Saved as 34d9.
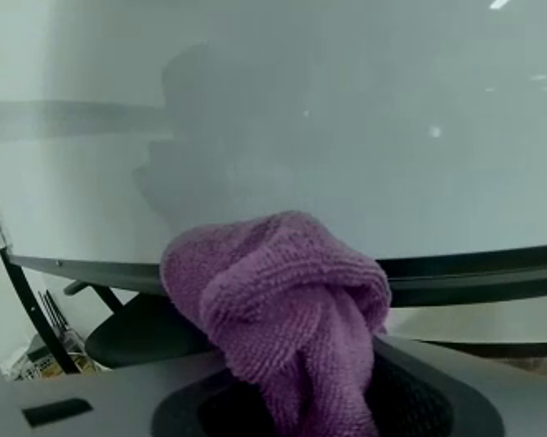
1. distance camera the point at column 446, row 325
Around 68.9 cm.
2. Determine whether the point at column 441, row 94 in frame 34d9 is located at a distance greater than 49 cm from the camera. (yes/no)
No.
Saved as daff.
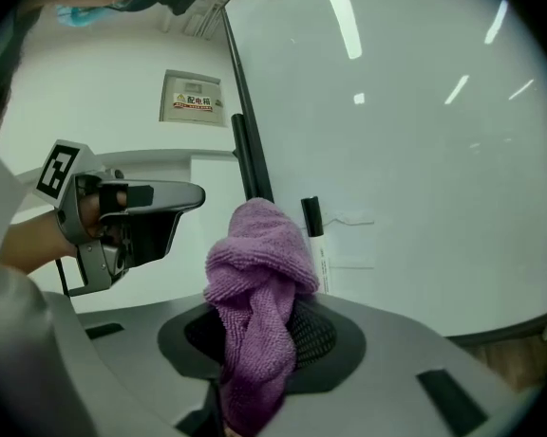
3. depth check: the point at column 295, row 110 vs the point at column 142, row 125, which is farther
The point at column 142, row 125.
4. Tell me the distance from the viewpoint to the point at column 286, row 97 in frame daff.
Around 14.1 cm.
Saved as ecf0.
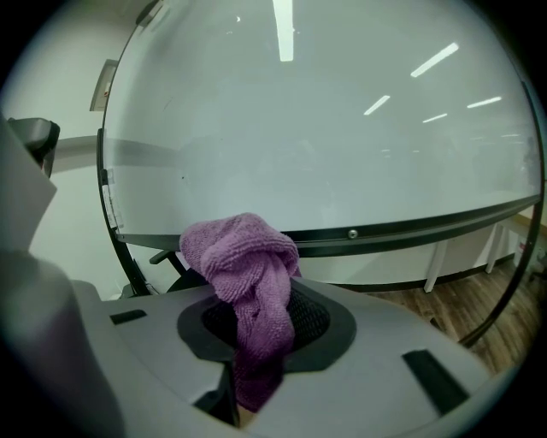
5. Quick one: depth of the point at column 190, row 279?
Around 61.8 cm.
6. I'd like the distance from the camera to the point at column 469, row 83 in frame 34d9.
Around 22.5 cm.
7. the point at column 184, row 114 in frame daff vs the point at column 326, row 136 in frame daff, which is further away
The point at column 184, row 114 in frame daff.
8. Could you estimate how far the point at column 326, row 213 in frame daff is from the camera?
Around 14.0 cm.
